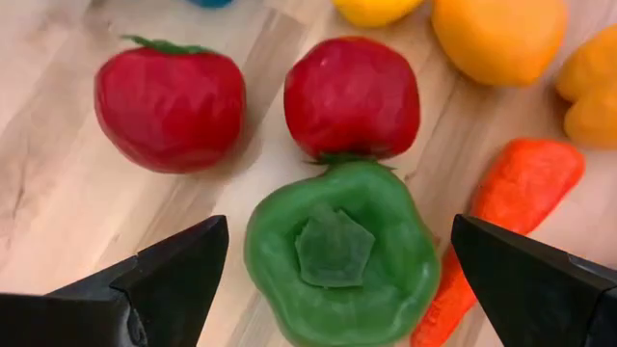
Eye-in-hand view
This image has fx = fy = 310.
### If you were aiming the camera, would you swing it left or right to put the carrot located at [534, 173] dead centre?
right

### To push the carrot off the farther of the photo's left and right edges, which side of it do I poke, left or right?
right

